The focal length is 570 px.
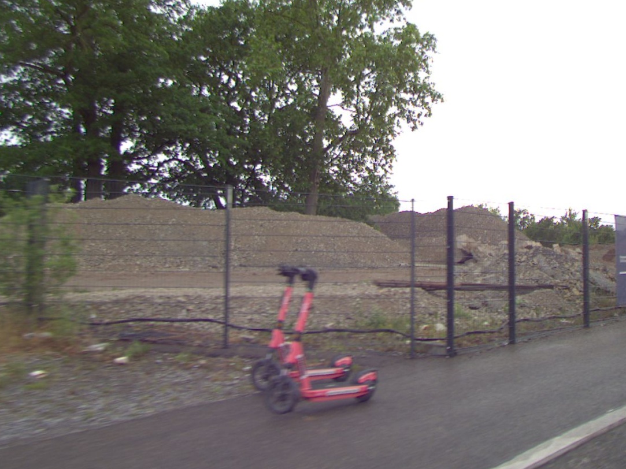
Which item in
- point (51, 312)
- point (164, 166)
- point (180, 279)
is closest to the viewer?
point (51, 312)

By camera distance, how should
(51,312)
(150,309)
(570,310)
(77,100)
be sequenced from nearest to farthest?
(51,312), (150,309), (570,310), (77,100)

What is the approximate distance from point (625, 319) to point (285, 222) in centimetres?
1829

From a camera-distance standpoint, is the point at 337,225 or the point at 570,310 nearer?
the point at 570,310

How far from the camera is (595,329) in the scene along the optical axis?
940 cm

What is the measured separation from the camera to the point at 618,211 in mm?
10852

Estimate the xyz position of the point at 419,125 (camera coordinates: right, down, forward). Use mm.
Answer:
(6116, -6025, 32413)

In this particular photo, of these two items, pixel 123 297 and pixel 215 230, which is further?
pixel 215 230

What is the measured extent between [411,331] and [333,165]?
29639 mm

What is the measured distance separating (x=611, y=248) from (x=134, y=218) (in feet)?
59.7

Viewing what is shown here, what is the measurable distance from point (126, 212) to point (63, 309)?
50.9 feet

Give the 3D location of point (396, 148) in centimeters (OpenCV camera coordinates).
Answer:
(553, -542, 3734)

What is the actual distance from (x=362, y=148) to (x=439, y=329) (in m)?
29.1

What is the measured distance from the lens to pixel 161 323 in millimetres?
8889

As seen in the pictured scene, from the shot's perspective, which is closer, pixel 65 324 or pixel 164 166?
pixel 65 324

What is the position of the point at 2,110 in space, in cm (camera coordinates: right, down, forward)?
(-1849, -719, 3643)

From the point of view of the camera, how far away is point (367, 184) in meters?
39.5

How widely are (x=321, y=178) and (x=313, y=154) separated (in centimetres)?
647

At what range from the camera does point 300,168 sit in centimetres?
4066

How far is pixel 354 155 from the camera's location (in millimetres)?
40268

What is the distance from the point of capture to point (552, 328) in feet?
31.4

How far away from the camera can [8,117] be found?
1386 inches

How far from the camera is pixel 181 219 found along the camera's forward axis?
24460mm
